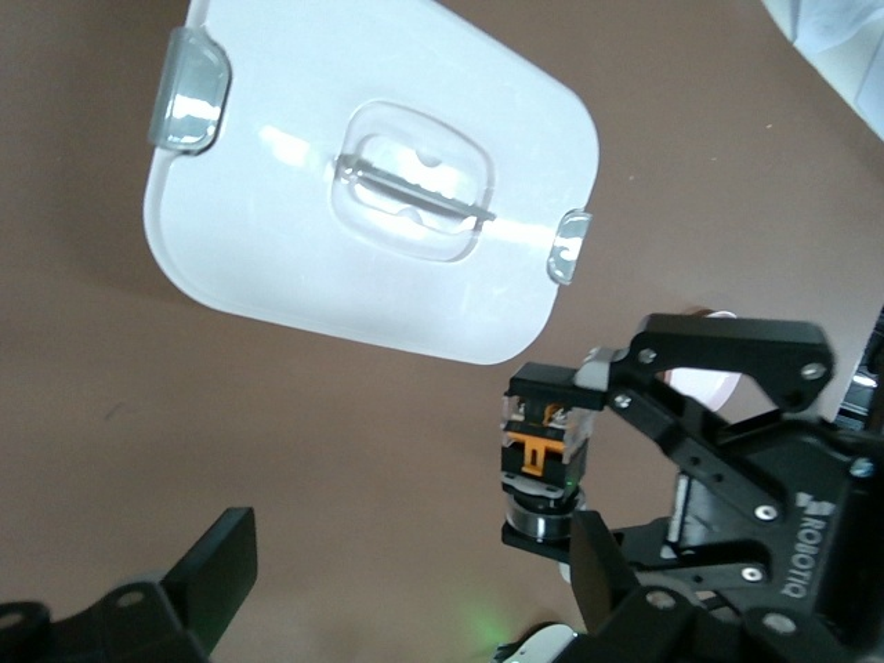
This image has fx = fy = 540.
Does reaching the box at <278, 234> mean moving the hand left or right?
left
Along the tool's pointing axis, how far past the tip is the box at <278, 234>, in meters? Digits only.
0.188
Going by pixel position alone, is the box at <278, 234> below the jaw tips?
no
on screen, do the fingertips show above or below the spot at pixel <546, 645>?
above
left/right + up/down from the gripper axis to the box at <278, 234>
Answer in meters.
left: 0.097, up: 0.112
